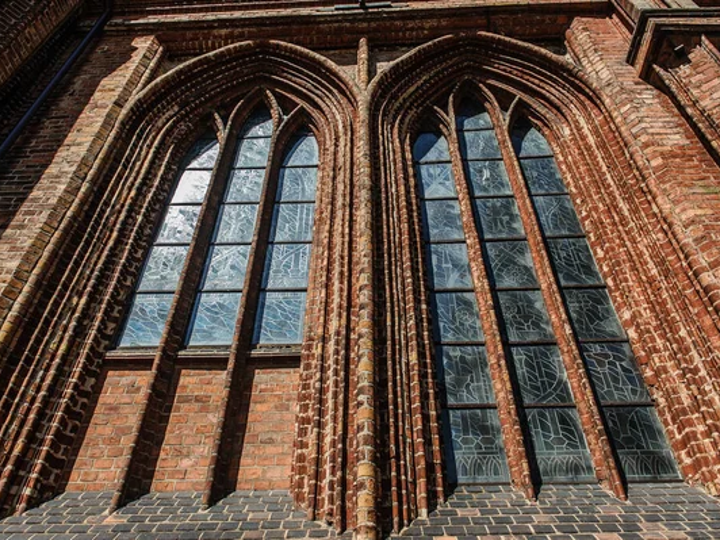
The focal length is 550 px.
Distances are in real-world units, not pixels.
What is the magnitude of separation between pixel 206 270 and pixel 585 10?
19.8ft

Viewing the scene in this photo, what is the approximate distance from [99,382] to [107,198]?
6.68 ft

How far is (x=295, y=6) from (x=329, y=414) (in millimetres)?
6232

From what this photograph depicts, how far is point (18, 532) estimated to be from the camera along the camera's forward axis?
11.8 feet

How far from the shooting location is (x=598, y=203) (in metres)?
5.69

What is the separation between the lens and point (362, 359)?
13.7 feet

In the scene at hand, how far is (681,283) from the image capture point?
15.1 ft

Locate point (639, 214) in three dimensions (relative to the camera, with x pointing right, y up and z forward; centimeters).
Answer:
(266, 53, 524)

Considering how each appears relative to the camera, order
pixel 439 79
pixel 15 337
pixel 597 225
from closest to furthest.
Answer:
1. pixel 15 337
2. pixel 597 225
3. pixel 439 79

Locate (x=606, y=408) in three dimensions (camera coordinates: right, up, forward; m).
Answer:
(1.98, -1.11, 4.41)

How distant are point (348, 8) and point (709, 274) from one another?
18.7 ft

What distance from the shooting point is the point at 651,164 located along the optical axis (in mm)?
5226

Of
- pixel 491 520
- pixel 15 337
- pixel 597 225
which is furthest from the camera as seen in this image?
pixel 597 225

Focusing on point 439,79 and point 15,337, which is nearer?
point 15,337

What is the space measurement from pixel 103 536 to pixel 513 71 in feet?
22.3

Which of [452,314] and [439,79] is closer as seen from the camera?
[452,314]

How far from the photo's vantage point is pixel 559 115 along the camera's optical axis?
6745 millimetres

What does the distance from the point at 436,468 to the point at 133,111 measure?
17.3 ft

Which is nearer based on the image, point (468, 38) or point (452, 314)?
point (452, 314)

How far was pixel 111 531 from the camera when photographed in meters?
3.59

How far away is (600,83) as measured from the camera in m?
6.32

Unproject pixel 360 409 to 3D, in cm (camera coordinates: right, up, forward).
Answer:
(0, -100, 392)

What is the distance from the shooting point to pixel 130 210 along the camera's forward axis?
225 inches
